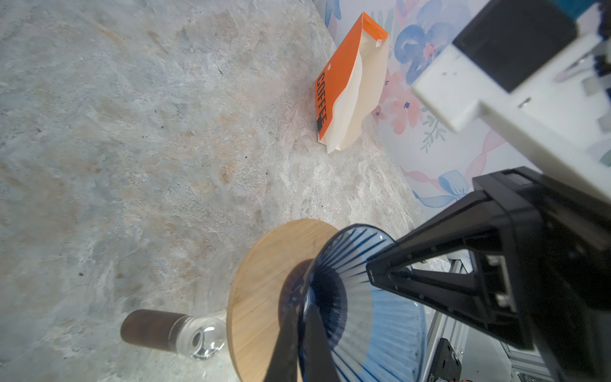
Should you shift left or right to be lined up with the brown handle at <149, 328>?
Left
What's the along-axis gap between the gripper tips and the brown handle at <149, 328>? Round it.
3 centimetres
